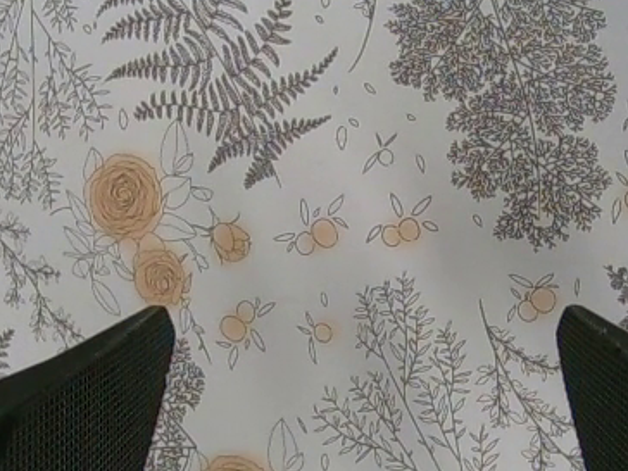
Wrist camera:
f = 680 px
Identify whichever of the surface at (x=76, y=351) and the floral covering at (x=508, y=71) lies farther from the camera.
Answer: the floral covering at (x=508, y=71)
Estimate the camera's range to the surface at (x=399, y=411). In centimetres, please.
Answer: 28.5cm
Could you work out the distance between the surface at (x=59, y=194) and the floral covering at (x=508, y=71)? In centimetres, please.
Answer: 21.5cm
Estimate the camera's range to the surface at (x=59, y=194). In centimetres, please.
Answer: 33.3cm
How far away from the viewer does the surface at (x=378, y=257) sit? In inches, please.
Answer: 11.2in
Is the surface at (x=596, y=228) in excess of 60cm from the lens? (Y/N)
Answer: N
